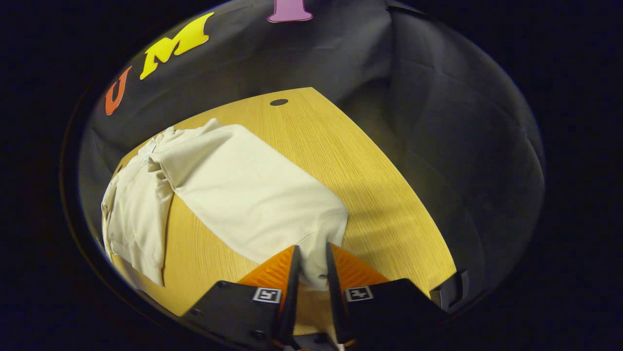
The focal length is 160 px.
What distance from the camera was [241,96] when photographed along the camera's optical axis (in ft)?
1.563

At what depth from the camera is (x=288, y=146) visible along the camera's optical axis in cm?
25.0

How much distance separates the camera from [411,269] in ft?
0.382

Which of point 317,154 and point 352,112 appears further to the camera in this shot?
point 352,112

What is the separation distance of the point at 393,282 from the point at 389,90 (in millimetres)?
692

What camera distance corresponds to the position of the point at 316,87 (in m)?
0.512

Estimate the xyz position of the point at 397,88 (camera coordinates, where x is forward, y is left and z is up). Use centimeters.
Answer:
(44.3, -32.9, 39.7)

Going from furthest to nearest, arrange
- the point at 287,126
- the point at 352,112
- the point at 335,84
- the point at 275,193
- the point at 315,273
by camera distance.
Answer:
the point at 352,112 → the point at 335,84 → the point at 287,126 → the point at 275,193 → the point at 315,273

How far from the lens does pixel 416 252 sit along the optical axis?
5.06 inches

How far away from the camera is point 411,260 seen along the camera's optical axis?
124mm

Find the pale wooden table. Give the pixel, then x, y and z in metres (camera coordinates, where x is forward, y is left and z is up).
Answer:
[370,195], at (0.182, -0.071, -0.022)

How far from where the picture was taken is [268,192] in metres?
0.184

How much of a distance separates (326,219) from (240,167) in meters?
0.151

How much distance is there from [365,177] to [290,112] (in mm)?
254

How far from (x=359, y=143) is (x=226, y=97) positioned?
1.775 ft

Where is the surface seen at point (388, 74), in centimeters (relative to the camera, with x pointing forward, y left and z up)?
(44.7, -31.0, 48.7)

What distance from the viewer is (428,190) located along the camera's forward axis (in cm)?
47.4

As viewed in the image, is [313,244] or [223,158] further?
[223,158]
